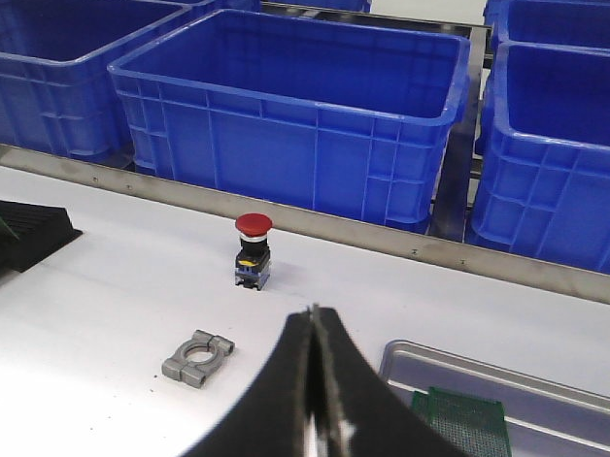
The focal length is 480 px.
<question>Let me know the depth of the spot at pixel 77,21. (Unit: mm) A rough figure will do. Answer in JSON.</question>
<answer>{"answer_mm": 925}</answer>
<question>what is distance of the spot at pixel 270,211 to the camera
(Unit: mm) A rough figure will do. Answer in JSON.</question>
<answer>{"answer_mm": 628}</answer>
<question>How far away does the spot at pixel 562,81 sit from the point where this was shot, in mm? A rough figure will do. Answer in JSON.</question>
<answer>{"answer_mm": 718}</answer>
<question>From where the camera is, is the spot at pixel 590,18 the more distant one compared to the spot at pixel 60,202? Answer in JSON.</question>
<answer>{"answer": true}</answer>
<question>Which has the larger distance to the camera, the spot at pixel 465,137 or the spot at pixel 491,103? Answer in JSON.</question>
<answer>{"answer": "spot at pixel 465,137"}</answer>
<question>Using depth, how far is the spot at pixel 590,18 from the spot at pixel 77,21, in mm? A rough figure will do. Answer in JSON.</question>
<answer>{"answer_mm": 997}</answer>
<question>dist the spot at pixel 465,137 to the spot at pixel 270,211, in mm? A rough figure will do. Answer in JSON.</question>
<answer>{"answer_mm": 371}</answer>
